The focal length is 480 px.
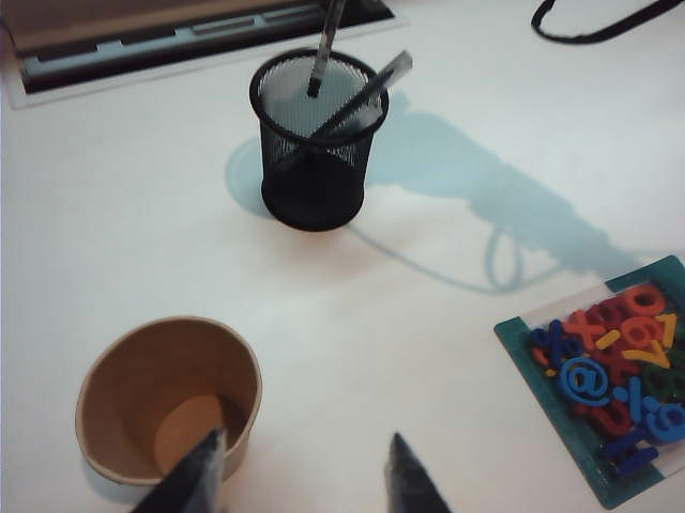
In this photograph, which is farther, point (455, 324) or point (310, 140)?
point (455, 324)

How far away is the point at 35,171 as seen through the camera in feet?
1.244

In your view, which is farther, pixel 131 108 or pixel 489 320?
pixel 131 108

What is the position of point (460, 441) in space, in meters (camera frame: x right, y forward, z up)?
(0.068, 0.305, -0.115)

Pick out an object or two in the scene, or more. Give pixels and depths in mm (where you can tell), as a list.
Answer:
- held pen (322, 48)
- pen container (316, 149): 300 mm

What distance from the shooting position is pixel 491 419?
1.032 ft

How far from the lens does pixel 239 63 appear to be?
47.2cm

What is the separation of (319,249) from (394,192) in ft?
0.284

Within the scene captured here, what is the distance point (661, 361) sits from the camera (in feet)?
1.102

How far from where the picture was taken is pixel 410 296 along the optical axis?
0.357 meters

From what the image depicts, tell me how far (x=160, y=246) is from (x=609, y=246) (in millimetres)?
355

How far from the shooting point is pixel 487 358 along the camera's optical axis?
337 millimetres

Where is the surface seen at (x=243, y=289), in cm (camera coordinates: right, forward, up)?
(-7.7, 34.5, -2.2)

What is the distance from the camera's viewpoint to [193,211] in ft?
1.234

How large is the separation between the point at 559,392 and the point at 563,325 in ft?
0.158

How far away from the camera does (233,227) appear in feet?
1.221

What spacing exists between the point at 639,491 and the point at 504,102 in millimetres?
353

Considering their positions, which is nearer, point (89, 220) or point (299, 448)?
point (299, 448)
